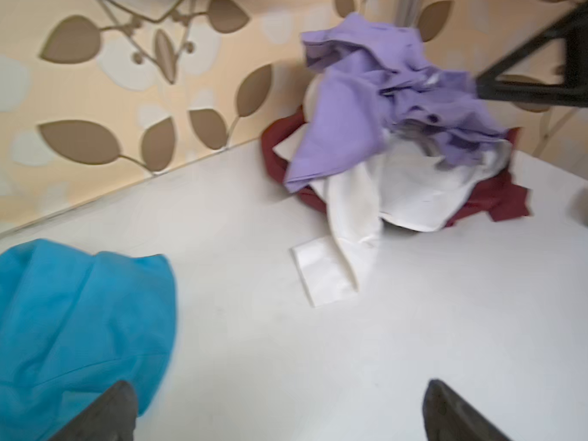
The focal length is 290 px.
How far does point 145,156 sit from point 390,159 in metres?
0.440

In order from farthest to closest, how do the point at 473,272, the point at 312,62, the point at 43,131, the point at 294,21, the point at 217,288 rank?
the point at 294,21 → the point at 312,62 → the point at 43,131 → the point at 473,272 → the point at 217,288

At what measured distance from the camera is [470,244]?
0.431m

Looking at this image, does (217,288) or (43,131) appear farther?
(43,131)

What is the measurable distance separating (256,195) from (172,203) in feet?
0.470

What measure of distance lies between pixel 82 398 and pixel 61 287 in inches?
4.06

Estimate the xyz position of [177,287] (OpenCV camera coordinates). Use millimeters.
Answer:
(-154, 83, 370)

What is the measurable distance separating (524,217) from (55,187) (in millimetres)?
767

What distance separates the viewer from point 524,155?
0.599 meters

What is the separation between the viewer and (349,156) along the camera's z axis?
407mm

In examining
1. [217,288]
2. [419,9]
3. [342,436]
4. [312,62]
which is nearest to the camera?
[342,436]

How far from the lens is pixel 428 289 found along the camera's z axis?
0.375m

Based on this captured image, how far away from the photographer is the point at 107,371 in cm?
27.4

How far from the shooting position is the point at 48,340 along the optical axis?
0.263 m

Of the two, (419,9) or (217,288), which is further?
(419,9)

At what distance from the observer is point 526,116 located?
653mm

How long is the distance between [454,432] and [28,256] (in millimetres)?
409

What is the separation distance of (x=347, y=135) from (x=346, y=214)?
0.328ft

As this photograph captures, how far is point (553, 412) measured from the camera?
0.283 m

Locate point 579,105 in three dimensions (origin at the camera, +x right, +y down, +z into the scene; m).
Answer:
(0.199, -0.075, 0.215)

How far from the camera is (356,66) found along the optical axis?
436 millimetres

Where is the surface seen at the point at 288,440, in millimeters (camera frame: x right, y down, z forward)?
(-5, 189, 257)

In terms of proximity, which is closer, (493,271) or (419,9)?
(493,271)
